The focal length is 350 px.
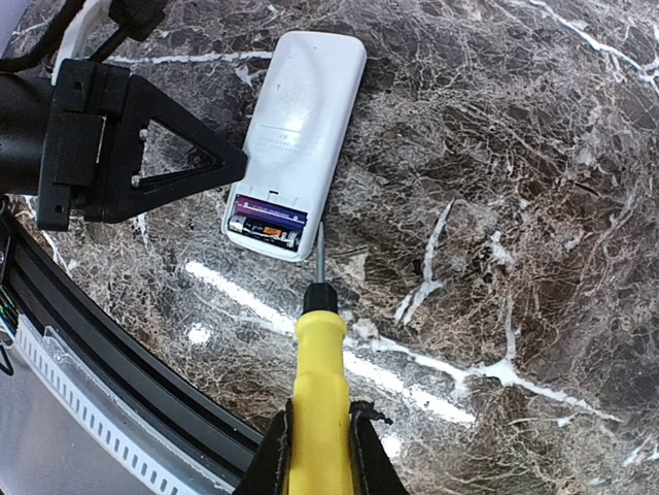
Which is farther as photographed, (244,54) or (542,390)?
(244,54)

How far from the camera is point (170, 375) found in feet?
0.734

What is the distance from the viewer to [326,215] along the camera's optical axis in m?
0.197

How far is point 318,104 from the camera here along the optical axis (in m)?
0.179

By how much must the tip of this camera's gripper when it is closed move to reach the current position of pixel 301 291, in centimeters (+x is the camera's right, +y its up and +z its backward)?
(-1.1, 2.7, -10.7)

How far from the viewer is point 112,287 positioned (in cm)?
23.7

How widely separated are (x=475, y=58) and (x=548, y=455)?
0.811 feet

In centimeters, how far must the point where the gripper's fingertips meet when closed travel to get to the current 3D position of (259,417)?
13.2

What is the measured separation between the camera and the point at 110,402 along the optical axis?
0.773 feet

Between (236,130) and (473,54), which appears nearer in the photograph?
(473,54)

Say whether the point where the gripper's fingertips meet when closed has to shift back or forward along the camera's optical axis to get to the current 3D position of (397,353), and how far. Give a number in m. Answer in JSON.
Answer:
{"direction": "forward", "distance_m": 0.093}

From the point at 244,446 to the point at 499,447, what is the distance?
0.165 meters

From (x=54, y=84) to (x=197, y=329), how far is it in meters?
0.167

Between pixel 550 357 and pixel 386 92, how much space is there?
180mm

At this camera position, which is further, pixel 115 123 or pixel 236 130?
pixel 236 130

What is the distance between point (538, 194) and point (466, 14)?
0.395 ft

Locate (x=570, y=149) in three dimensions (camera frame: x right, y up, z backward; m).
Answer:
(0.144, 0.057, -0.162)

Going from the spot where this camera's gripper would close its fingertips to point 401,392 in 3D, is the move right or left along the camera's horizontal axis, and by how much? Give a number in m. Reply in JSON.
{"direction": "right", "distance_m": 0.046}

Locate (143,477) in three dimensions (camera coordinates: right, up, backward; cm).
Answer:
(-15.0, -19.5, -23.1)

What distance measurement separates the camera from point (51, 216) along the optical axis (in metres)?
0.103

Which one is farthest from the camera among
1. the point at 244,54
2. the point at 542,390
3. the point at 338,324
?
the point at 244,54

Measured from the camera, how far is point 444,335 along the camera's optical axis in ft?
0.593

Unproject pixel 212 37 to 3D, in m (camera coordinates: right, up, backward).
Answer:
(-0.078, 0.153, -0.218)

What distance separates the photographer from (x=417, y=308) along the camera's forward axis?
0.185 m

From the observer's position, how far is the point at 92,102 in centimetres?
10.5

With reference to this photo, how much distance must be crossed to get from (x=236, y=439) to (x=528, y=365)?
0.191m

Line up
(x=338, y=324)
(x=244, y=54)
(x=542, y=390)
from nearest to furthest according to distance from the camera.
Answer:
(x=338, y=324)
(x=542, y=390)
(x=244, y=54)
